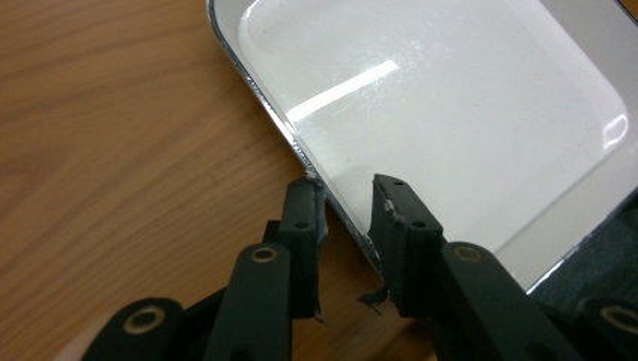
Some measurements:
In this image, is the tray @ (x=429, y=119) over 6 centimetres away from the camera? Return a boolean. true
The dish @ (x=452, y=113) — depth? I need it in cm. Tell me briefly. 13.6 centimetres.
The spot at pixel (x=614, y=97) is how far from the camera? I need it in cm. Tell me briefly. About 15.0 centimetres.
